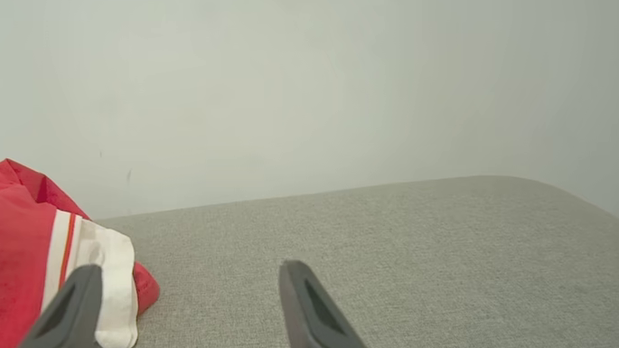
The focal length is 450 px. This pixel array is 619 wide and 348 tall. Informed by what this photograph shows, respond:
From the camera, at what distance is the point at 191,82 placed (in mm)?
607

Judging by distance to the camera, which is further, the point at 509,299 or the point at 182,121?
the point at 182,121

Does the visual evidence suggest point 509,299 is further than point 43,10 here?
No

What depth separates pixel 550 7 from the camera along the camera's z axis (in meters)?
0.675

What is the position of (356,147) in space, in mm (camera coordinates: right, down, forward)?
(64, -34, 677)

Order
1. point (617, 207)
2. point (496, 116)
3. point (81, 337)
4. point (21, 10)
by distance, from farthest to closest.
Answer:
1. point (617, 207)
2. point (496, 116)
3. point (21, 10)
4. point (81, 337)

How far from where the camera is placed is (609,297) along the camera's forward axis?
1.022 feet

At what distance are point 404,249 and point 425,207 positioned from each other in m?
0.095

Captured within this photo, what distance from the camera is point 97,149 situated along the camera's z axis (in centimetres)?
60.2

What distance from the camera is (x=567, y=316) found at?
290 millimetres

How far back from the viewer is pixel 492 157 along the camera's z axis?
2.360 ft

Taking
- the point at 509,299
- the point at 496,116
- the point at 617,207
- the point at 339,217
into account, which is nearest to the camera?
the point at 509,299

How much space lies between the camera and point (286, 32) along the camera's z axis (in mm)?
617

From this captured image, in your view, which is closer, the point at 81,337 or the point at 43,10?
the point at 81,337

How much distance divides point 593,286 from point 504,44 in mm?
430

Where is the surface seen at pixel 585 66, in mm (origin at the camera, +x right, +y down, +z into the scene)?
(359, -136, 706)

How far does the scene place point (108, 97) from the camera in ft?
1.931

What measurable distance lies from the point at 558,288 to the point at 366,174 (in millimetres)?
388

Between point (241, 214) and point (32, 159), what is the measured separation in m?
0.361

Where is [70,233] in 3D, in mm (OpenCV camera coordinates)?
(-147, 34, 251)

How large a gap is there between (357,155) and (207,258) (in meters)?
0.373

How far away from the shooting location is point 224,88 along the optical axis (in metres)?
0.618

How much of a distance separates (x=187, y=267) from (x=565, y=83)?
0.600m
